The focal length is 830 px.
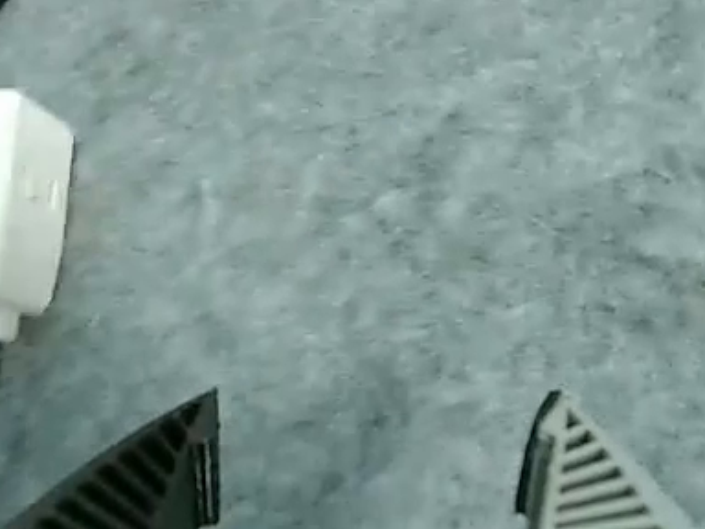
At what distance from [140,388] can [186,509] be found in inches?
2.98

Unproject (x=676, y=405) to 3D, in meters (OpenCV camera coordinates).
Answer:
(0.058, 0.025, 0.156)

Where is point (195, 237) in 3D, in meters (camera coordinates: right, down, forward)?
(-0.036, -0.006, 0.189)

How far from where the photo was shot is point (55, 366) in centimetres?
19.1

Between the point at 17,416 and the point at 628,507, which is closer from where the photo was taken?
the point at 628,507

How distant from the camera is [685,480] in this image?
15.3cm

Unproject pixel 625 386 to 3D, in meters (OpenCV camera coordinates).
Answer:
(0.050, 0.023, 0.159)

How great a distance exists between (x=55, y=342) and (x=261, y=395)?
0.055 m

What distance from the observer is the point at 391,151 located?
0.592 feet

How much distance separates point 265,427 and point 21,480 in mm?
63

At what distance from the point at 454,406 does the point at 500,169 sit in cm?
4.9

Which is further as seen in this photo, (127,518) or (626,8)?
(626,8)

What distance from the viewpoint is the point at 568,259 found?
16.6 centimetres

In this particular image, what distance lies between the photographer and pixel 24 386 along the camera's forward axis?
0.630 ft

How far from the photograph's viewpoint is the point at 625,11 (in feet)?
0.574

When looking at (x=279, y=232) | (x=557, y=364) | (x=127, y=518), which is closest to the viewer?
(x=127, y=518)

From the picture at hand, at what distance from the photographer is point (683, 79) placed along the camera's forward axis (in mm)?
169

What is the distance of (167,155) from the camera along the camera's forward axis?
0.196 metres

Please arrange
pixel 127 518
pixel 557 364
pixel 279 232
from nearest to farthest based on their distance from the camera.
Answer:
pixel 127 518
pixel 557 364
pixel 279 232

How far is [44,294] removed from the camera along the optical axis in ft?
0.632

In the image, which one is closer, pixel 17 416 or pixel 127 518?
pixel 127 518

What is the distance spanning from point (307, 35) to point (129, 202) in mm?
57

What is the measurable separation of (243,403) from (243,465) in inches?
0.52
